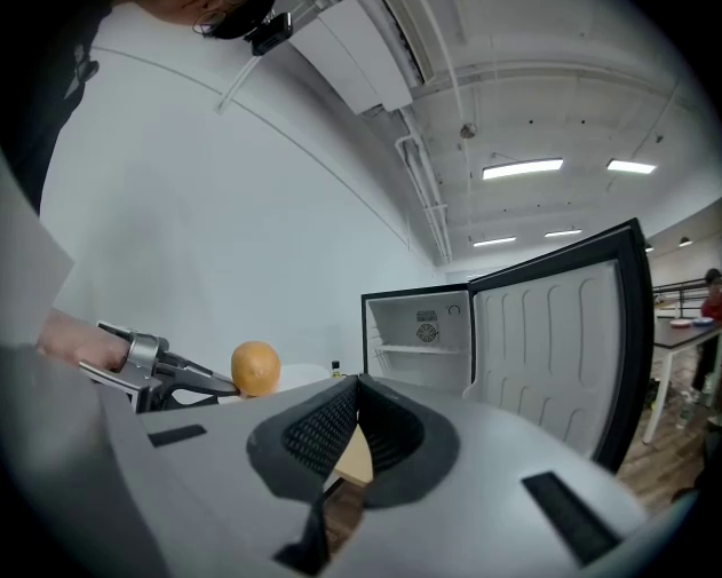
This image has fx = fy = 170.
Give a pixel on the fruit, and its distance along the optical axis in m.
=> (255, 369), 0.19 m
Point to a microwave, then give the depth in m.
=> no microwave visible
